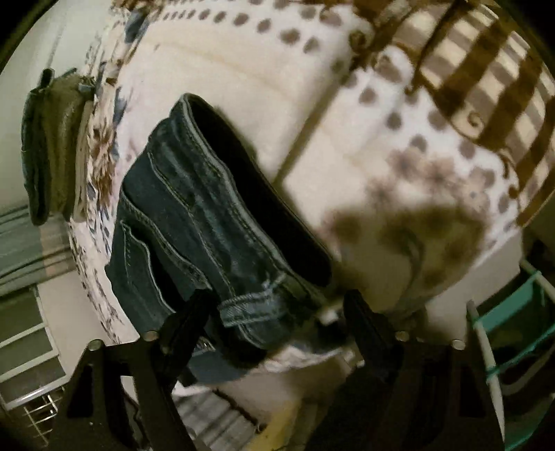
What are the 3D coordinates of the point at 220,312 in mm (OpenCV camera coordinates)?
(-34, 46, 118)

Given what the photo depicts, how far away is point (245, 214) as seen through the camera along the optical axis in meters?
0.097

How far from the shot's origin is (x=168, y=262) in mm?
137

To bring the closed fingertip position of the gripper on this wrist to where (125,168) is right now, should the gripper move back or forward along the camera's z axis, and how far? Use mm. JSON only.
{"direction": "forward", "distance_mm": 64}

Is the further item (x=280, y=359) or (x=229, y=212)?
(x=280, y=359)

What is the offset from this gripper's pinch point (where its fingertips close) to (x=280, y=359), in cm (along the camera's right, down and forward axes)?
(0.3, 8.5, 5.6)

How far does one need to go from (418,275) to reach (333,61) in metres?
0.139

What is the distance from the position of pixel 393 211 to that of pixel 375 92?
0.231ft

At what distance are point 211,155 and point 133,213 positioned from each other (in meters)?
0.088

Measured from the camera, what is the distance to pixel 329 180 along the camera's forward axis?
0.121 meters

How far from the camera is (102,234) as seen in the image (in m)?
0.313

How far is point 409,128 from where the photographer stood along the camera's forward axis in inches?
3.54

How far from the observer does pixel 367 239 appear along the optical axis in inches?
4.81

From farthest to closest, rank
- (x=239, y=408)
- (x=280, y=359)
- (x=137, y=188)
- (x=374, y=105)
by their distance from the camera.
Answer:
(x=239, y=408) → (x=280, y=359) → (x=137, y=188) → (x=374, y=105)

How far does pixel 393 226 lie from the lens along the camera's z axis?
0.112 m

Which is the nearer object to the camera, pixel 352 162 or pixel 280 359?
pixel 352 162

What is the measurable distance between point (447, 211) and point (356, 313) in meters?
0.079

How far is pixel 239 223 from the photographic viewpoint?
0.098 m

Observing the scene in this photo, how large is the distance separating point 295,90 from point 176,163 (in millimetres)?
77

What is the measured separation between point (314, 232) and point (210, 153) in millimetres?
80

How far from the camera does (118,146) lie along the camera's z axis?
19.4 cm

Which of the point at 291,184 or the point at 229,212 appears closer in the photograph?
the point at 229,212

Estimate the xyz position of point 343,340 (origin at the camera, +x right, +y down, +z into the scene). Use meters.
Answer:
(0.052, 0.081, 0.147)

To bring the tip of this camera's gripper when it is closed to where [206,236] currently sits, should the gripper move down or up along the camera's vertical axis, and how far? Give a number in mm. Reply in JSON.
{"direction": "up", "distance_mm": 36}

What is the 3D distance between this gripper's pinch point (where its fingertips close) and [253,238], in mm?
48

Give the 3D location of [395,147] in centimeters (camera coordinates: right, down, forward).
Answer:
(6.6, -4.9, 9.8)

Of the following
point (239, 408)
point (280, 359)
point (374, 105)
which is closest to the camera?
point (374, 105)
